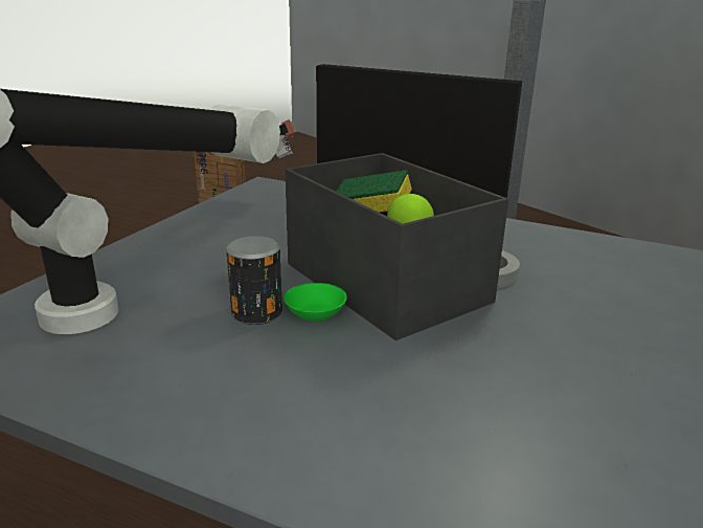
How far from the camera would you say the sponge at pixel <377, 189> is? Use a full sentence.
The camera is separated from the sponge at pixel <377, 189> by 916mm.
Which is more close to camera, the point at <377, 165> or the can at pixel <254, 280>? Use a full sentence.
The point at <377, 165> and the can at pixel <254, 280> differ in depth, and the closer of them is the can at pixel <254, 280>.
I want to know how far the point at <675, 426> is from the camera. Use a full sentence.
The point at <675, 426> is at a depth of 668mm.
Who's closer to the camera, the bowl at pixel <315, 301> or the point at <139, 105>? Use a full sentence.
Looking at the bowl at pixel <315, 301> and the point at <139, 105>, the camera sits closer to the point at <139, 105>.
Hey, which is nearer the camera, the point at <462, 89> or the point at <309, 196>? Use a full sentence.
Of the point at <462, 89> and the point at <309, 196>, nearest the camera position is the point at <309, 196>.
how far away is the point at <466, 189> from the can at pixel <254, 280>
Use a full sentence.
From the can at pixel <254, 280> to the point at <466, 189> it is 351mm.
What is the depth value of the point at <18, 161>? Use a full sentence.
The depth of the point at <18, 161> is 708mm.
